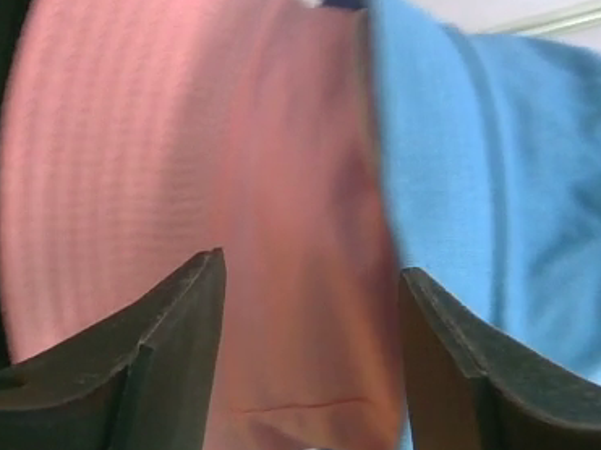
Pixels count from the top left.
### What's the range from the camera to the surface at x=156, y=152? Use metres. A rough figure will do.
around 0.19 m

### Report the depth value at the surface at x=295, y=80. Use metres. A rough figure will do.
around 0.20 m

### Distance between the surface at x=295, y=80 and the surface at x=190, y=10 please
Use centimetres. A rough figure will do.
around 4 cm

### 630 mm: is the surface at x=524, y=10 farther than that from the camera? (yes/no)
yes

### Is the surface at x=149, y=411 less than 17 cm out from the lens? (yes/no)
yes

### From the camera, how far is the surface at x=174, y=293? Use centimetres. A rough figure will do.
around 12 cm

